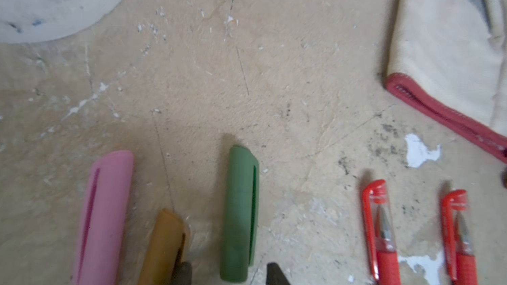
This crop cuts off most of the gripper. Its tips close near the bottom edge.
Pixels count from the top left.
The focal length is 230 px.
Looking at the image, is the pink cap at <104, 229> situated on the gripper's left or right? left
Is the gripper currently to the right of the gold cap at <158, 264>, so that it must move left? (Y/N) Y
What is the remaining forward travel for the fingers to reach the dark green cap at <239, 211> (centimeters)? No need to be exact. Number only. 2
